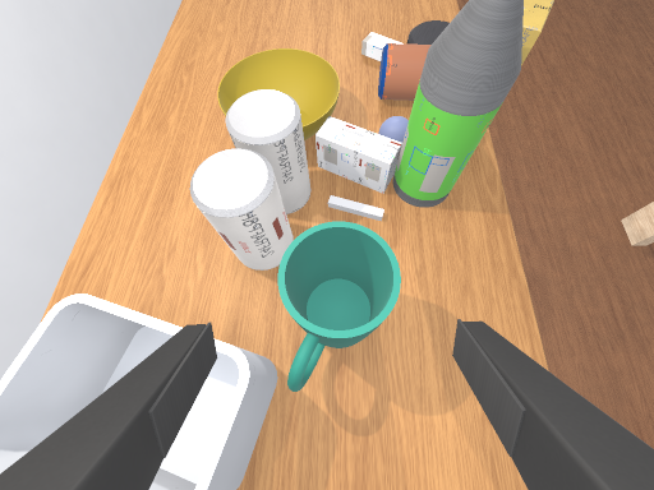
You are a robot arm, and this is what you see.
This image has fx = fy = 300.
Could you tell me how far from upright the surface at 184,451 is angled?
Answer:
90 deg
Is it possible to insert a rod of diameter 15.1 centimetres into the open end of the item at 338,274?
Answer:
no
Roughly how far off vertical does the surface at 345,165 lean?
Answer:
0 deg
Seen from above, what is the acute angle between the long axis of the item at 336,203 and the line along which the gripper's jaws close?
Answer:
19 deg
